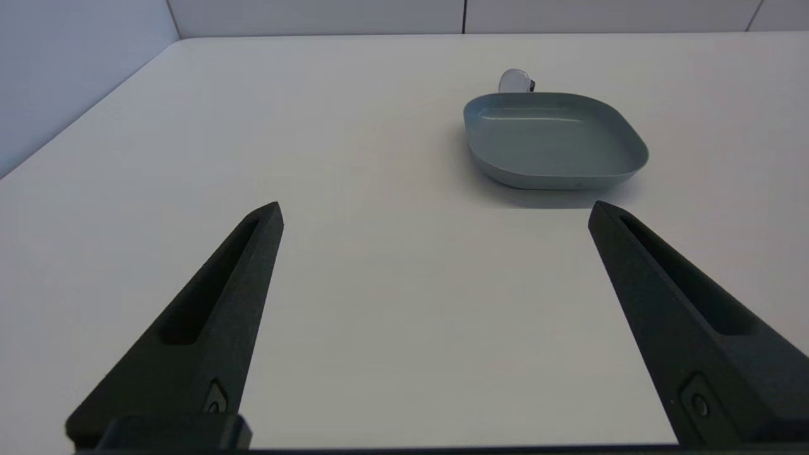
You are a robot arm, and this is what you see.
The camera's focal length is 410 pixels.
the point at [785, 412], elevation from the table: 0.121 m
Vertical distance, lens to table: 0.182 m
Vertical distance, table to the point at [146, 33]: 0.032 m
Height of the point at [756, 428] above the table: 0.118 m
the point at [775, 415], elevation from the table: 0.121 m
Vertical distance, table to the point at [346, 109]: 0.000 m
